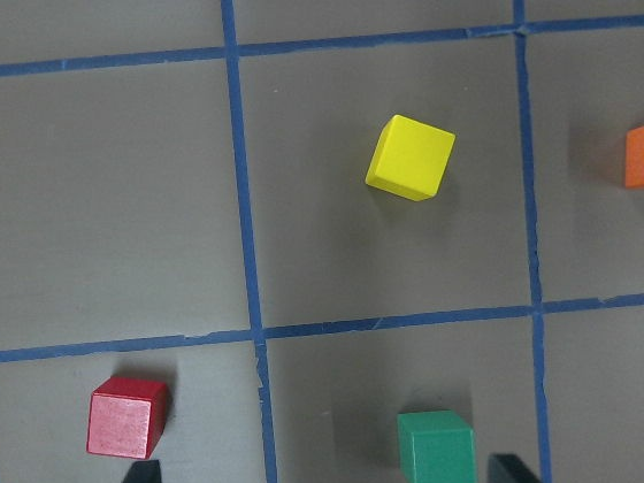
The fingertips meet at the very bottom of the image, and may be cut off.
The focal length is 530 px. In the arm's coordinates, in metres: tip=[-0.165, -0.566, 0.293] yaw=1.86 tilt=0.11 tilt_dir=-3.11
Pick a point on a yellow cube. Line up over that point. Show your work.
Yellow cube: at (412, 150)
Spot straight below the gripper: (287, 342)
Offset right in the picture ≈ 0.095 m
Offset up in the picture ≈ 0.150 m
Picture right, in the arm's axes = (cos(yaw), sin(yaw)) = (cos(1.86), sin(1.86)) = (-0.285, 0.958)
Picture up, in the arm's axes = (-sin(yaw), cos(yaw)) = (-0.958, -0.285)
Move = offset right · picture right + offset up · picture up = 0.095 · (-0.285, 0.958) + 0.150 · (-0.958, -0.285) = (-0.171, 0.048) m
New position = tip + move = (-0.165, -0.566) + (-0.171, 0.048) = (-0.336, -0.518) m
Distance to move = √((-0.171)² + 0.048²) = 0.178 m
Lined up before moving (within 0.02 m)? 0.178 ≥ 0.02, so no
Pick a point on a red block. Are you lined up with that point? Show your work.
Red block: at (127, 407)
Spot straight below the gripper: (287, 342)
Offset right in the picture ≈ -0.125 m
Offset up in the picture ≈ -0.040 m
Picture right, in the arm's axes = (cos(yaw), sin(yaw)) = (cos(1.86), sin(1.86)) = (-0.285, 0.958)
Picture up, in the arm's axes = (-sin(yaw), cos(yaw)) = (-0.958, -0.285)
Move = offset right · picture right + offset up · picture up = -0.125 · (-0.285, 0.958) + (-0.040) · (-0.958, -0.285) = (0.074, -0.108) m
New position = tip + move = (-0.165, -0.566) + (0.074, -0.108) = (-0.091, -0.674) m
Distance to move = √(0.074² + (-0.108)²) = 0.131 m
Lined up (within 0.02 m)? 0.131 ≥ 0.02, so no
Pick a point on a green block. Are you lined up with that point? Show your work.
Green block: at (435, 439)
Spot straight below the gripper: (287, 342)
Offset right in the picture ≈ 0.110 m
Offset up in the picture ≈ -0.071 m
Picture right, in the arm's axes = (cos(yaw), sin(yaw)) = (cos(1.86), sin(1.86)) = (-0.285, 0.958)
Picture up, in the arm's axes = (-sin(yaw), cos(yaw)) = (-0.958, -0.285)
Move = offset right · picture right + offset up · picture up = 0.110 · (-0.285, 0.958) + (-0.071) · (-0.958, -0.285) = (0.037, 0.126) m
New position = tip + move = (-0.165, -0.566) + (0.037, 0.126) = (-0.128, -0.440) m
Distance to move = √(0.037² + 0.126²) = 0.131 m
Lined up (within 0.02 m)? 0.131 ≥ 0.02, so no
